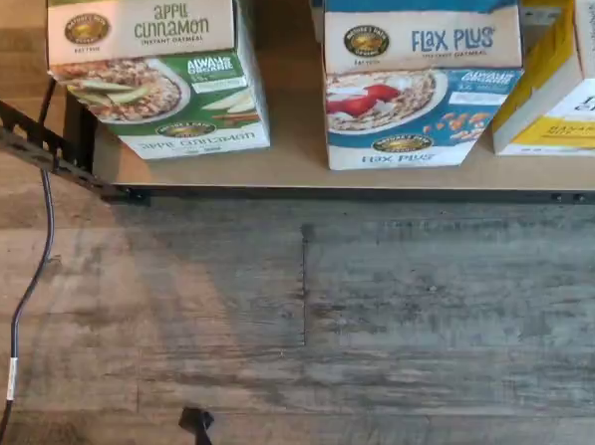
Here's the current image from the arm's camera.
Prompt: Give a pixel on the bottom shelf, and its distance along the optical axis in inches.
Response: <294, 133>, 23.0 in

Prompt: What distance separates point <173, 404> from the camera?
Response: 25.0 in

